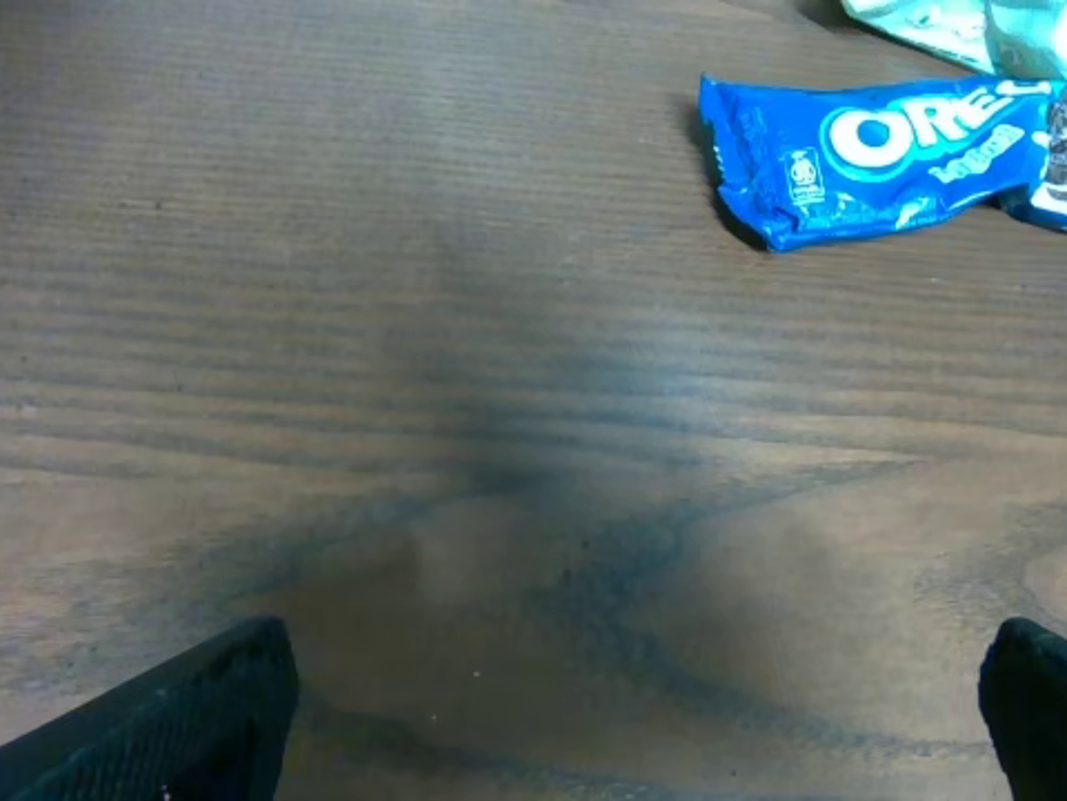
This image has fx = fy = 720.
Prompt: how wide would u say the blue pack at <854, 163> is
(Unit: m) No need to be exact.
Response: approximately 0.05 metres

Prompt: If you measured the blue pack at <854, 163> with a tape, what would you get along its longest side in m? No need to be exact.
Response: approximately 0.11 metres

